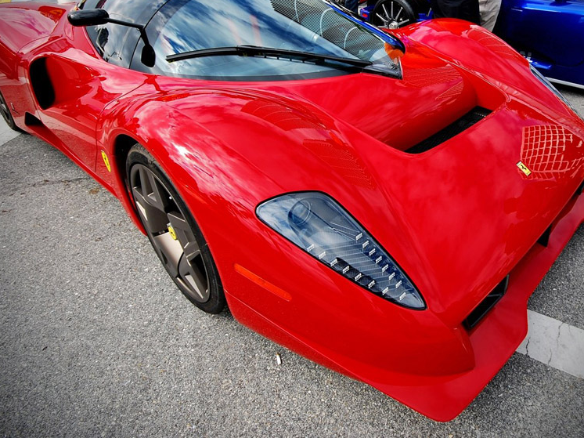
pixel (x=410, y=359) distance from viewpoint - 151 cm
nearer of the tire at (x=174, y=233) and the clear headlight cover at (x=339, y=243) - the clear headlight cover
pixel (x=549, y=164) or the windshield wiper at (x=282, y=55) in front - pixel (x=549, y=164)
